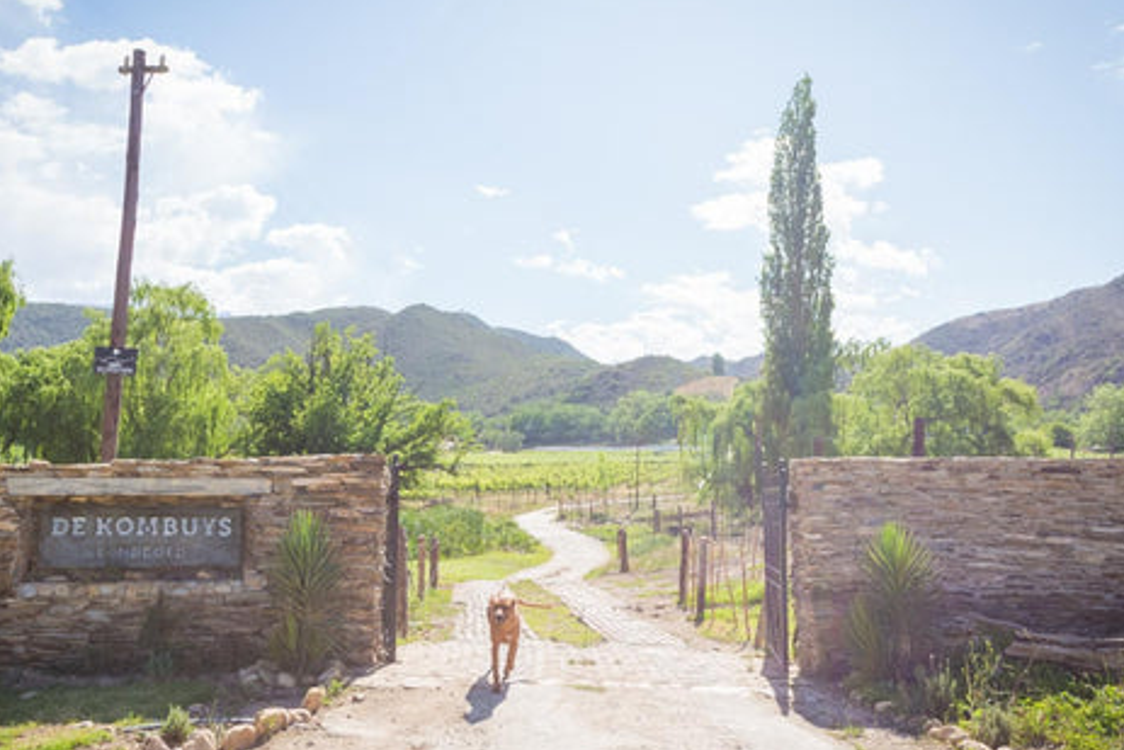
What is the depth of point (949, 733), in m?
6.84
